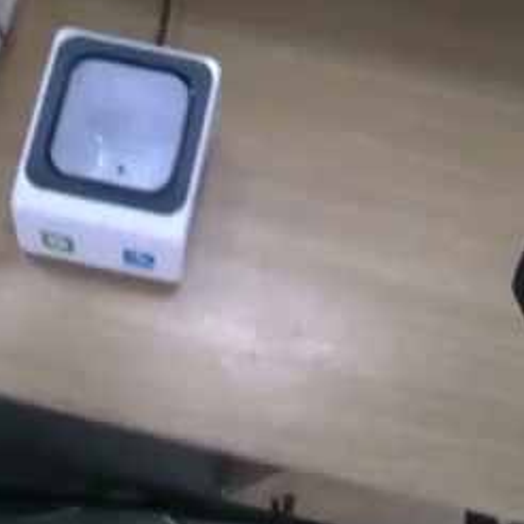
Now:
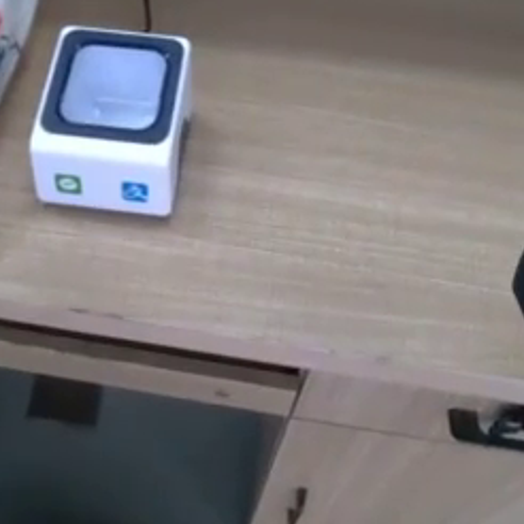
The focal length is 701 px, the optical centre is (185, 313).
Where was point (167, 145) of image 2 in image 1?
[182, 215]
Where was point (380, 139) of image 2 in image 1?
[436, 187]
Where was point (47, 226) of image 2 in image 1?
[31, 283]
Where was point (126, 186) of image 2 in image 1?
[129, 254]
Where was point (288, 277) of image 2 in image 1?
[312, 373]
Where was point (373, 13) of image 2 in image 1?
[445, 1]
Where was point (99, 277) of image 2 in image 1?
[89, 360]
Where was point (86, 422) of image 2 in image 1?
hidden
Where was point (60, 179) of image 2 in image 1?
[48, 237]
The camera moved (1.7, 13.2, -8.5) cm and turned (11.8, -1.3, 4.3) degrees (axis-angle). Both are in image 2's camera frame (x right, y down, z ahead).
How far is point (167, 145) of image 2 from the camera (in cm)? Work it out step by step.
Match in image 1: (182, 215)
Lens distortion: small
Without the rotation = (182, 215) rotated by (-11.8, 1.3, -4.3) degrees = (196, 360)
Shift in y = 360 - 145 = 215 px
Pixels from centre = 360 - 313 = 47 px
Depth = (focal length * move down - pixels from centre * move ahead) / shift = (701 * 13.2 - 47 * (-8.5)) / 215 = (9253.2 - (-399.5)) / 215 = 9652.7 / 215 = 44.9 cm
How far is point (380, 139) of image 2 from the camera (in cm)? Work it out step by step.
Match in image 1: (436, 187)
Lens distortion: small
Without the rotation = (436, 187) rotated by (-11.8, 1.3, -4.3) degrees = (445, 313)
Shift in y = 313 - 139 = 174 px
Pixels from centre = 313 - 313 = 0 px
Depth = (focal length * move down - pixels from centre * move ahead) / shift = (701 * 13.2 - 0 * (-8.5)) / 174 = (9253.2 - 0) / 174 = 9253.2 / 174 = 53.2 cm
